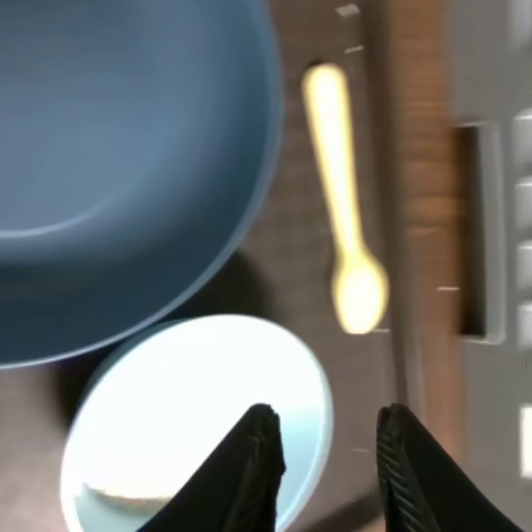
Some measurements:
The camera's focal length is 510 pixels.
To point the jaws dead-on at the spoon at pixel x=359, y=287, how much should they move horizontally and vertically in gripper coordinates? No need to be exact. Right 2 centimeters / down 9 centimeters.
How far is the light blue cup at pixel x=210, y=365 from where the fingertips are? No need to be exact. 18 centimeters.
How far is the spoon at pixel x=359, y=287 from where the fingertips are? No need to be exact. 22 centimeters.
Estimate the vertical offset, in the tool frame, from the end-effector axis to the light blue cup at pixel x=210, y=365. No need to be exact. Down 9 centimeters.
